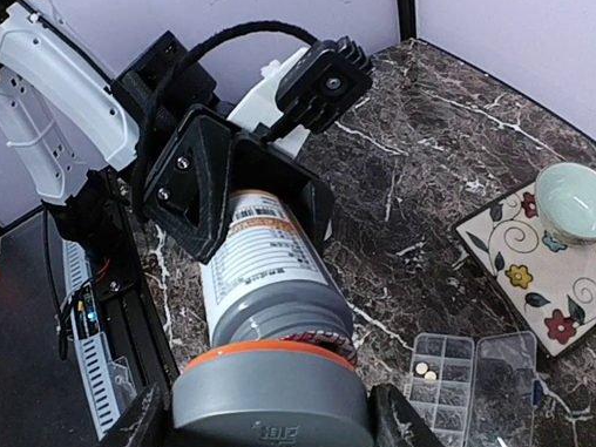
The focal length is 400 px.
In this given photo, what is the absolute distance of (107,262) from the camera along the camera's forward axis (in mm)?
551

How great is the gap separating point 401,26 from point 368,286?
675 millimetres

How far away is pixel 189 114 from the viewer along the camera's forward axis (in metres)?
0.215

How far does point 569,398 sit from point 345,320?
374mm

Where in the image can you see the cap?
(261, 419)

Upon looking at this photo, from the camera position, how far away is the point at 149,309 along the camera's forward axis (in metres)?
0.498

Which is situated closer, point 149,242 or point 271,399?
point 271,399

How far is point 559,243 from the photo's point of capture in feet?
1.436

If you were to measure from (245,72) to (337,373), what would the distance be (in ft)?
2.414

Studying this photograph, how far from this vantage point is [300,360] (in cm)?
8.2

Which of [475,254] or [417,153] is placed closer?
[475,254]

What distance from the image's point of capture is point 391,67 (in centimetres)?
75.5

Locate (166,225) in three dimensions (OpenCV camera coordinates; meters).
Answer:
(-0.067, 0.002, 0.197)

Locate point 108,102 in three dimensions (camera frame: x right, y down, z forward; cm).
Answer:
(-15.7, -10.0, 29.9)

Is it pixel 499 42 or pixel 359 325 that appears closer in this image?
pixel 359 325

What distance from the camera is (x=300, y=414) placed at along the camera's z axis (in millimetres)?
73

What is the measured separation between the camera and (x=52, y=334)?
492mm

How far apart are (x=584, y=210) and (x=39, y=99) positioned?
662 mm
